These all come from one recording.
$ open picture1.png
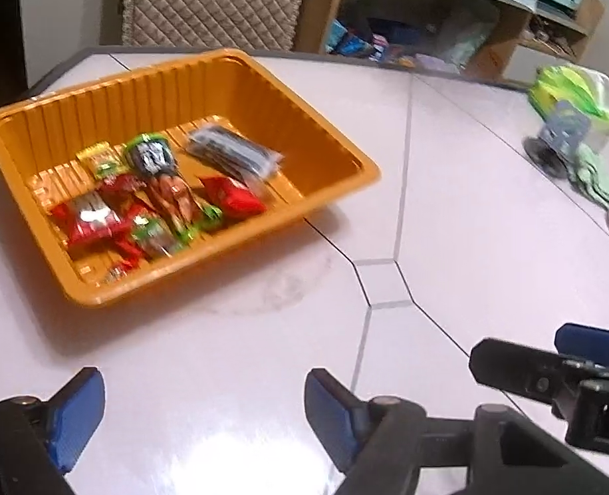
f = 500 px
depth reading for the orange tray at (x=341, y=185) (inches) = 15.5
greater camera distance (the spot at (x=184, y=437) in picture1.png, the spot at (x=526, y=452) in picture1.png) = spot at (x=184, y=437) in picture1.png
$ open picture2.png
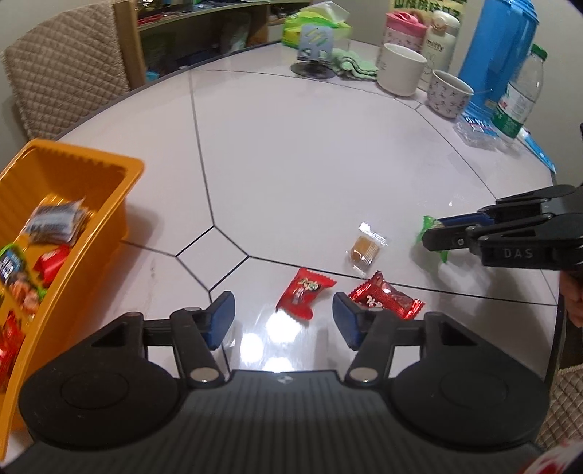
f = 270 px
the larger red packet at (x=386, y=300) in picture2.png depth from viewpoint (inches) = 7.7
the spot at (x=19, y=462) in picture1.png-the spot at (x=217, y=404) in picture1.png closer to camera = spot at (x=19, y=462) in picture1.png
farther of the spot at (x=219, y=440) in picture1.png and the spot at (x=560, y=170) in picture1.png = spot at (x=560, y=170) in picture1.png
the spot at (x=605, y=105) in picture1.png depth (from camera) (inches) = 27.4
